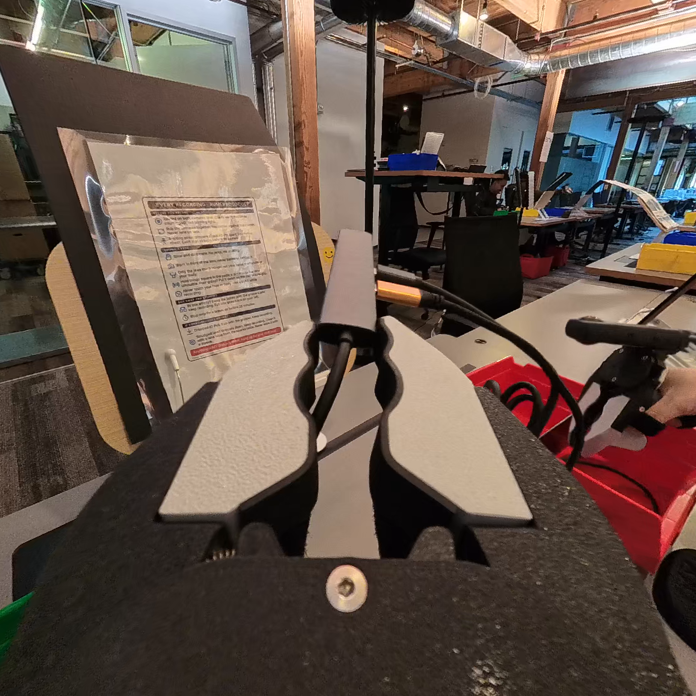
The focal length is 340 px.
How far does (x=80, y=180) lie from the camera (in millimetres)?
327

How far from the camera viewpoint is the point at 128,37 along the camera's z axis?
2899mm

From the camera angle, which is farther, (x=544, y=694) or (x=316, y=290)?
(x=316, y=290)

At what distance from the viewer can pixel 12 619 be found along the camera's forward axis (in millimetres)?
257

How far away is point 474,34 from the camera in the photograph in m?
4.11

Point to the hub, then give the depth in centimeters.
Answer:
(349, 287), 14.2 centimeters

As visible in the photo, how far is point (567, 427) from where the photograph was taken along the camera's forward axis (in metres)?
0.52

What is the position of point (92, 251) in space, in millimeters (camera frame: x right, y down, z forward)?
(-247, -93, 336)

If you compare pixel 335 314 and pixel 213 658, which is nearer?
pixel 213 658

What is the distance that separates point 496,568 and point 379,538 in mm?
407

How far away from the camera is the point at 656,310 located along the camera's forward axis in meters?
0.74

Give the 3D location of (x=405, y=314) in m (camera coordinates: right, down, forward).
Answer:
(0.543, -0.314, 3.249)

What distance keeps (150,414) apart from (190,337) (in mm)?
92

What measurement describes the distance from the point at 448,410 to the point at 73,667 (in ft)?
0.25

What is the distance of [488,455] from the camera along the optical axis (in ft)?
0.24

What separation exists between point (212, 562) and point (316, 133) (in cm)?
337.2

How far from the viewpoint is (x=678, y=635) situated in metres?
0.33

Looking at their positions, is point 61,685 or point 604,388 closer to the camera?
point 61,685
